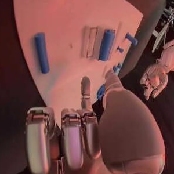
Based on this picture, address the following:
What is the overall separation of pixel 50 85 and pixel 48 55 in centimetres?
5.5

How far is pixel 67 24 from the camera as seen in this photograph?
114mm

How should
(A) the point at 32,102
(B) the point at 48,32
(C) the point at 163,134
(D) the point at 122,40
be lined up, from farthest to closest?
(C) the point at 163,134 → (D) the point at 122,40 → (A) the point at 32,102 → (B) the point at 48,32

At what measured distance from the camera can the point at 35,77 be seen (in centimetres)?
12.6

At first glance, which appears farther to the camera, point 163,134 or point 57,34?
point 163,134

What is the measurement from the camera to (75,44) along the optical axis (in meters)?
0.15

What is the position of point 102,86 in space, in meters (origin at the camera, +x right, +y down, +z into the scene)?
(0.073, -0.004, 0.353)

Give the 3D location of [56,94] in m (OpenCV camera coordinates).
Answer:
(-0.075, 0.013, 0.186)

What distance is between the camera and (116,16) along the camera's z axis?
0.16 metres

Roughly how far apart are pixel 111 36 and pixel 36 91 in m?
0.18

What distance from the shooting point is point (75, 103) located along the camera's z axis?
0.893 feet

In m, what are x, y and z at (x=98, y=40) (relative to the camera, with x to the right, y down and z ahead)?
(0.023, -0.082, 0.159)

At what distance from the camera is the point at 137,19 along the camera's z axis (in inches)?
8.66

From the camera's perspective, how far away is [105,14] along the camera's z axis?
0.468ft

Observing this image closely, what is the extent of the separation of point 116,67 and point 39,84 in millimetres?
274

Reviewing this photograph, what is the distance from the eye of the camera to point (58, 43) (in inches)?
4.88

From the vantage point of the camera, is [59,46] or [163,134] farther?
[163,134]

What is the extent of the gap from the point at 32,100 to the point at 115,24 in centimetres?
24.1

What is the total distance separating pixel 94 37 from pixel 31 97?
0.517 ft

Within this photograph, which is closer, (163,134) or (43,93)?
(43,93)

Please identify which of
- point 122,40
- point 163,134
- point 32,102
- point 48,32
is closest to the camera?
point 48,32

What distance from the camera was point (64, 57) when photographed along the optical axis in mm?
148

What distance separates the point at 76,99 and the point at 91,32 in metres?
0.17
